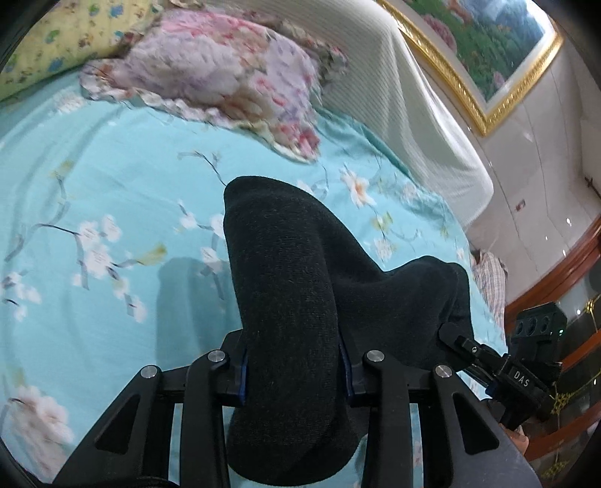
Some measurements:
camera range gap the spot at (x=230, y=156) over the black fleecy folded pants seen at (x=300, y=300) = 18.5 centimeters
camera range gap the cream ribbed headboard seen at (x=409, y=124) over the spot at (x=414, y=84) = 9.7 centimeters
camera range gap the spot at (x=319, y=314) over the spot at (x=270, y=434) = 3.0 centimeters
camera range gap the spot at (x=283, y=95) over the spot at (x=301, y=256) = 22.9 centimeters
